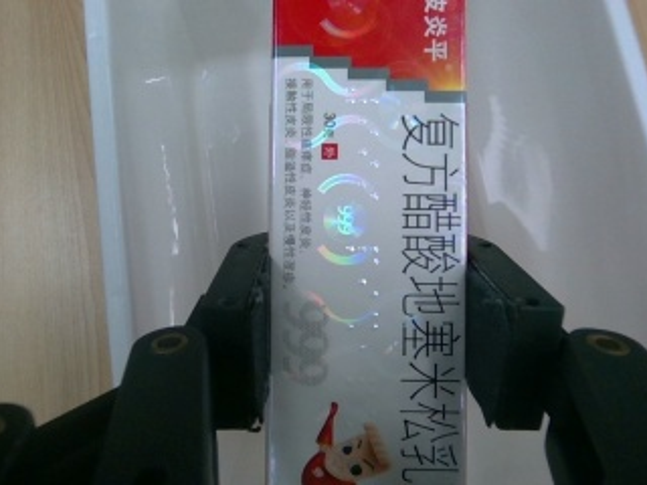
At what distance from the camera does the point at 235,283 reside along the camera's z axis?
3.08 inches

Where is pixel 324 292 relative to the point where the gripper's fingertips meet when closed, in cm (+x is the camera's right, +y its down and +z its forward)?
(-0.8, 0.4, -2.4)

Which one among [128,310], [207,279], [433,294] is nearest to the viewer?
[433,294]

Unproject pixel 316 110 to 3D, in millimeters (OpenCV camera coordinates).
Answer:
(-1, -27, 90)

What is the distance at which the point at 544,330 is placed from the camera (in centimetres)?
7.0

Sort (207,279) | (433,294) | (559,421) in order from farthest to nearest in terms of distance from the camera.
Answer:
(207,279), (433,294), (559,421)

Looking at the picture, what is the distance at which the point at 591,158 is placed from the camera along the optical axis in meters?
0.284

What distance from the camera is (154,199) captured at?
9.99 inches

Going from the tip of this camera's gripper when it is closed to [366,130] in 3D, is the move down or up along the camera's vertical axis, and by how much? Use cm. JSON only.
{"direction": "up", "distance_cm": 2.9}

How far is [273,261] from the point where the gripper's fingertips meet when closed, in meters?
0.030

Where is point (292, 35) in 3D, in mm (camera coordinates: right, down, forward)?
(-6, -43, 91)

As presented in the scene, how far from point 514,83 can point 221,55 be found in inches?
7.41

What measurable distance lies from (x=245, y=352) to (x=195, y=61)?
0.232 meters

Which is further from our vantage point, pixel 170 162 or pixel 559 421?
pixel 170 162

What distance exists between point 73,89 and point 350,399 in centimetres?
26.5

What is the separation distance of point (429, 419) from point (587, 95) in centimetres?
29.1

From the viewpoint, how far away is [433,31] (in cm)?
8.9

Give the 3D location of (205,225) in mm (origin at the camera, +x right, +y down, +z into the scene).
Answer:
(-68, -10, 254)

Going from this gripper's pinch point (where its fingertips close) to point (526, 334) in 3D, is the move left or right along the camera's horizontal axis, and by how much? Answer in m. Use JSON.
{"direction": "right", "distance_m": 0.024}

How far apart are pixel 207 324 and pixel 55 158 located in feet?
0.774

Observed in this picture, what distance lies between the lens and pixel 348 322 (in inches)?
3.46

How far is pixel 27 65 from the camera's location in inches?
10.33

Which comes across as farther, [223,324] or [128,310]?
[128,310]

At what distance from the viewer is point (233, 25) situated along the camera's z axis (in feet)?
0.785

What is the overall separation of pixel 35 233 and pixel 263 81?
0.519 ft

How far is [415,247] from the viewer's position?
8.8 centimetres

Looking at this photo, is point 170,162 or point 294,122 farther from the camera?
point 170,162
